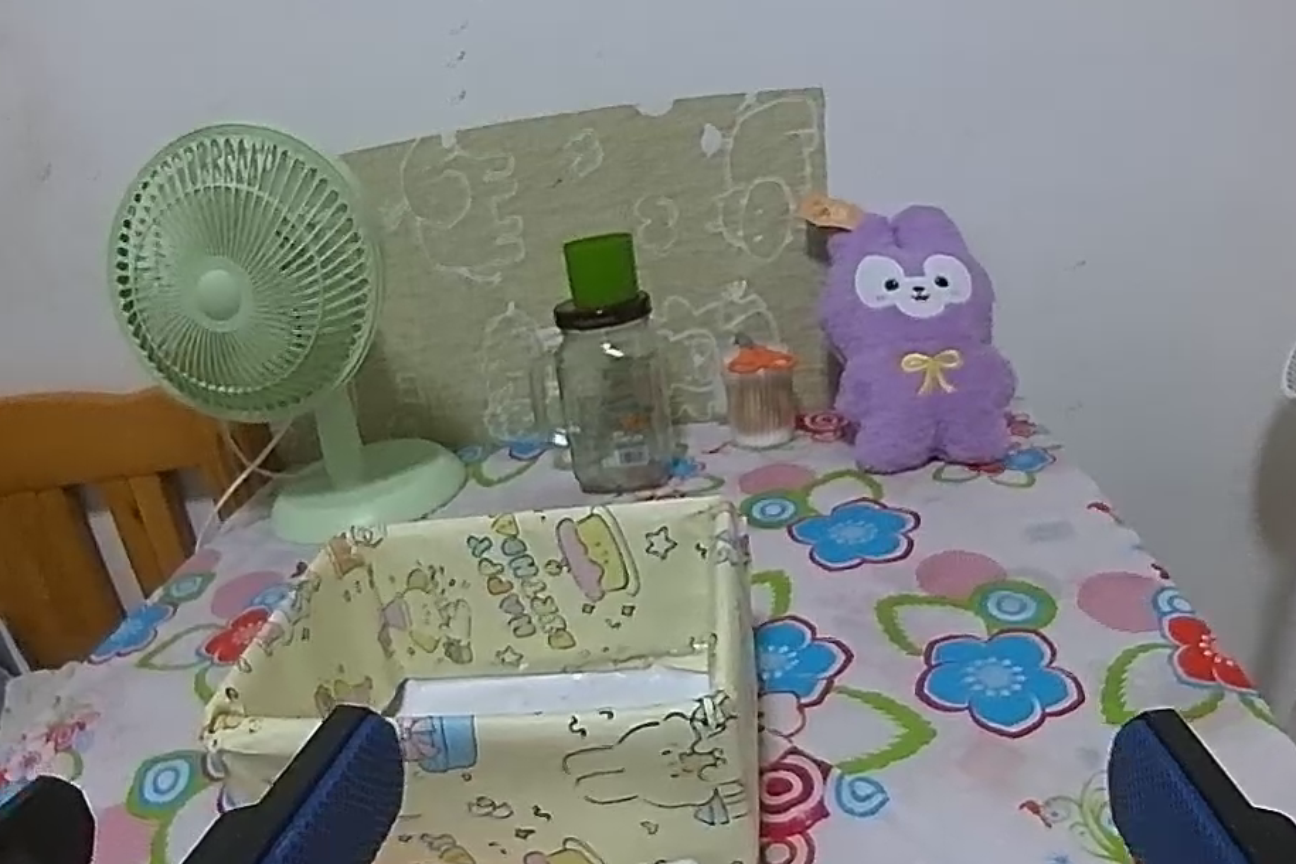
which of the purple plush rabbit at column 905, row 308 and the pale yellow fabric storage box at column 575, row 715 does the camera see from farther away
The purple plush rabbit
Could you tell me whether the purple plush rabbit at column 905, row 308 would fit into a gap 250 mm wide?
Yes
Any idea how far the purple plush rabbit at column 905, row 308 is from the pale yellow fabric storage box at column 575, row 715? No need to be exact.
459 mm
